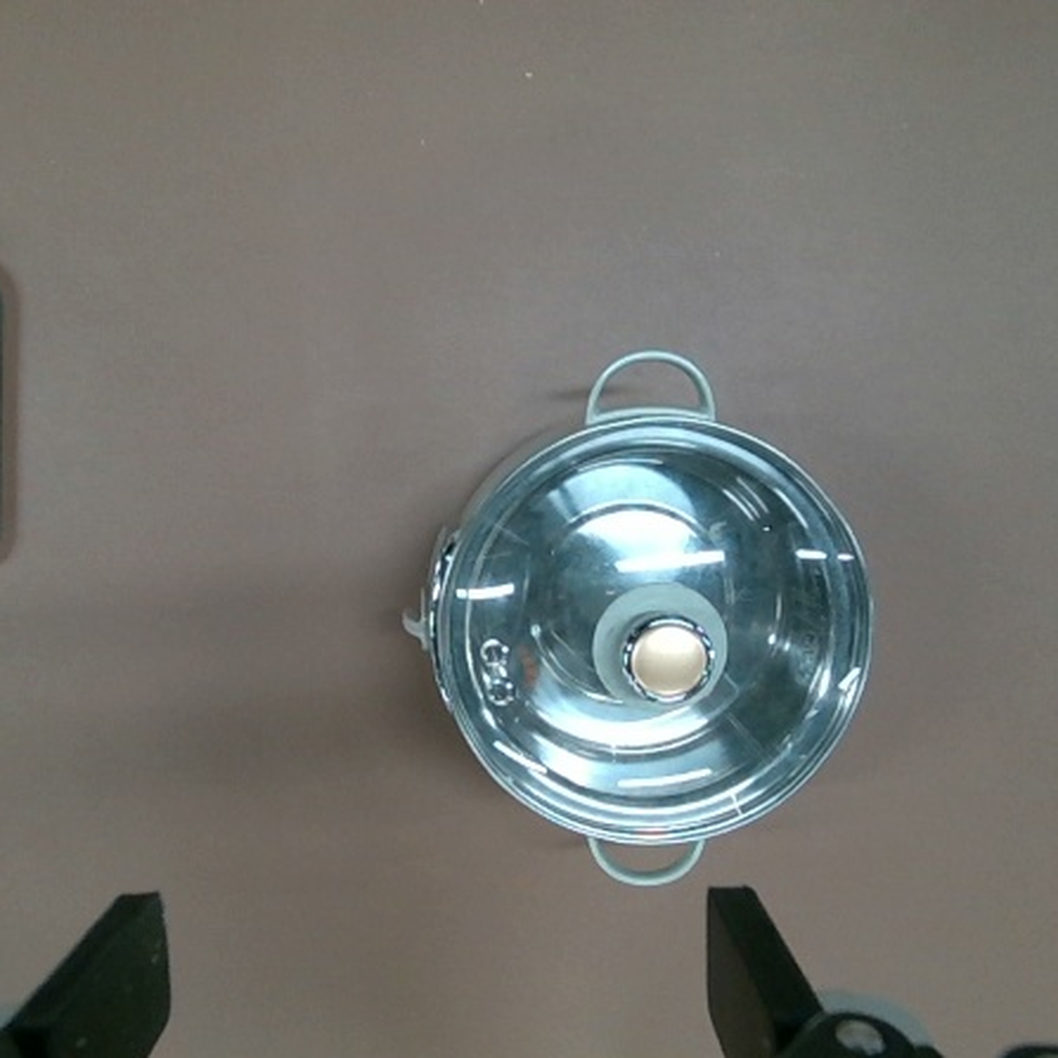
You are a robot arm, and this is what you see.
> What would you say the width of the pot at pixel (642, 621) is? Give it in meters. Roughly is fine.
0.24 meters wide.
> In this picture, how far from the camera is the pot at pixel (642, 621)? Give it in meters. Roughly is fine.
About 0.46 meters.
